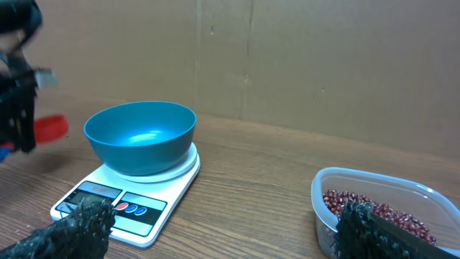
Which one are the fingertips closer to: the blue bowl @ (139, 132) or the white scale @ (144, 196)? The white scale
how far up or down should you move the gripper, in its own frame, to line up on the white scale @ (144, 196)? Down by 154 mm
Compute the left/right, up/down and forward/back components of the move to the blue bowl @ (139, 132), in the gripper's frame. Left by 171 mm, down by 121 mm, forward by 328 mm
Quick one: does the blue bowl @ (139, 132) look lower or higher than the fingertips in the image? Higher
